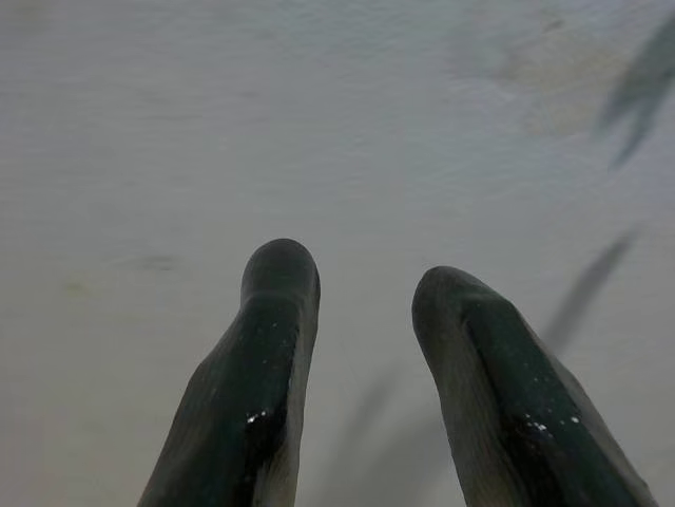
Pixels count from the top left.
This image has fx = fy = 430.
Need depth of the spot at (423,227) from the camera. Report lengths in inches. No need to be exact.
10
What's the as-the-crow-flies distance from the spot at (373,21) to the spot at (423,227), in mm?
114
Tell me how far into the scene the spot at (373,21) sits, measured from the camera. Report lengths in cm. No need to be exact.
19
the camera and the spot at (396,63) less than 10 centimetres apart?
No
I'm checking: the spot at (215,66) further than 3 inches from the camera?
Yes
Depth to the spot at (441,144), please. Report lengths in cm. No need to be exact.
22
